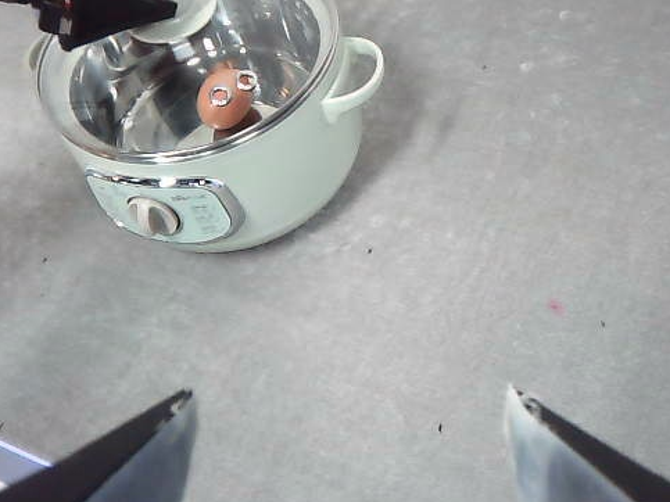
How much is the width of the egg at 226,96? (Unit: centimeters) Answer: 4
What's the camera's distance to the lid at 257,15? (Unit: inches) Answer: 21
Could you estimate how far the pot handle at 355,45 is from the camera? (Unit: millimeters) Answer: 486
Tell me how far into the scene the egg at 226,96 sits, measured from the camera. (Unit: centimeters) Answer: 53
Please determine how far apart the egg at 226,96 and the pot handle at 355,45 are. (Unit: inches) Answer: 5
